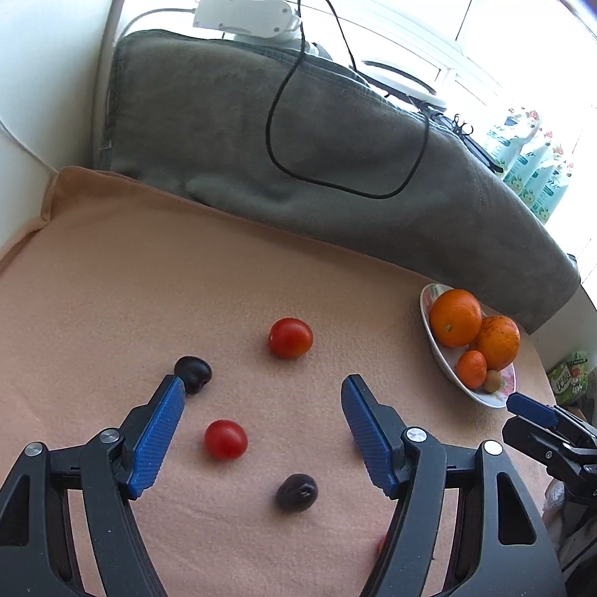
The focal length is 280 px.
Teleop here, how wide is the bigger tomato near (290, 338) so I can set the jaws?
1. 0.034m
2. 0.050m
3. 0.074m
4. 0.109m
1
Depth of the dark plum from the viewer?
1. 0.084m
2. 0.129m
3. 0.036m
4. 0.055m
2
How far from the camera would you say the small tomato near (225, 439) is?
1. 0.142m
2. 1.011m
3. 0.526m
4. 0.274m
1
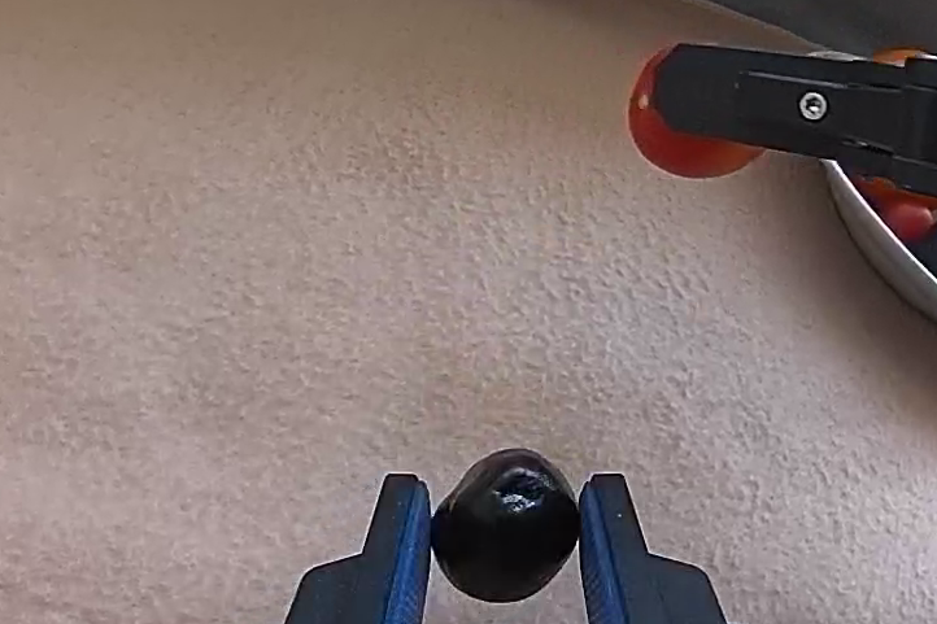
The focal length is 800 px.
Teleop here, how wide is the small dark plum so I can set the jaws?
0.020m
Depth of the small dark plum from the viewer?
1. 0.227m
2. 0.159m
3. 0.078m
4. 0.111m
4
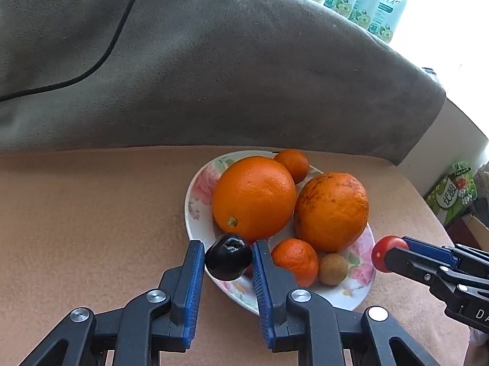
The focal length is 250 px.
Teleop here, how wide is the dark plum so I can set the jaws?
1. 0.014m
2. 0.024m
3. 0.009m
2
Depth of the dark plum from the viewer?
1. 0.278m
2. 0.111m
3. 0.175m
2
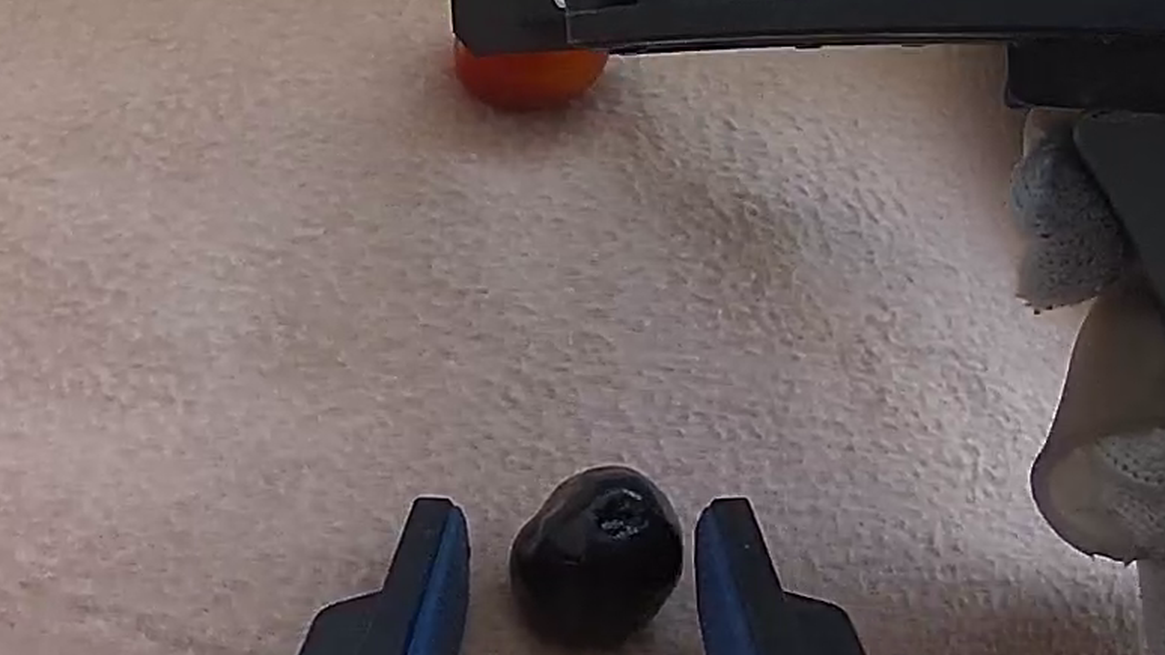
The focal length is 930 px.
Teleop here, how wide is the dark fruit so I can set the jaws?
0.027m
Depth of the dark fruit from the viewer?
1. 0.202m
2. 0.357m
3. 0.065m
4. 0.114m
4
